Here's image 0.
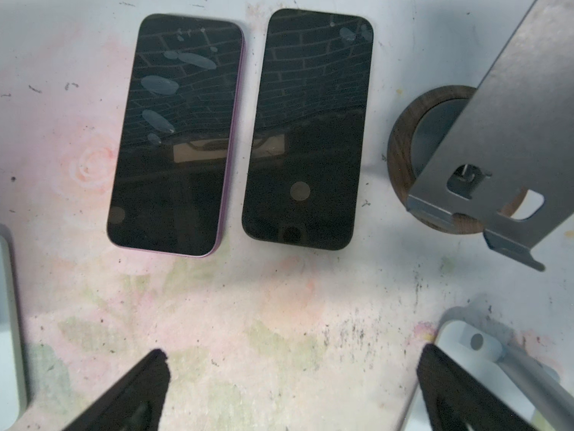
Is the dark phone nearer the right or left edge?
Left
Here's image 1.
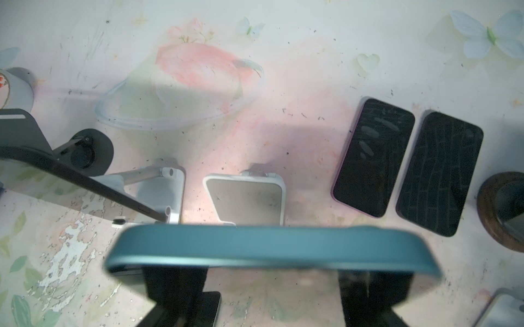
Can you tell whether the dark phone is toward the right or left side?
Right
